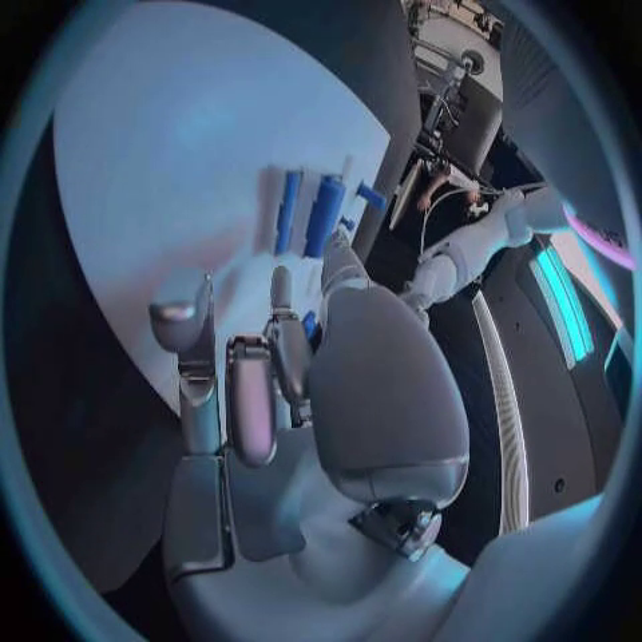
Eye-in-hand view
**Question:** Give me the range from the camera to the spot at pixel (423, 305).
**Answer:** ~38.1 centimeters

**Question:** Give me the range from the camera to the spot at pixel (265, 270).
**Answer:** ~16.0 centimeters

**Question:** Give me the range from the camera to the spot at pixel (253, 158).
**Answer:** ~8.8 centimeters

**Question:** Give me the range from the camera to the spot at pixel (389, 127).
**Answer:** ~23.3 centimeters

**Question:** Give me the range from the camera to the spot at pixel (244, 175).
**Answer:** ~9.0 centimeters

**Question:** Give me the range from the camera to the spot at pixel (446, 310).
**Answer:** ~173.7 centimeters

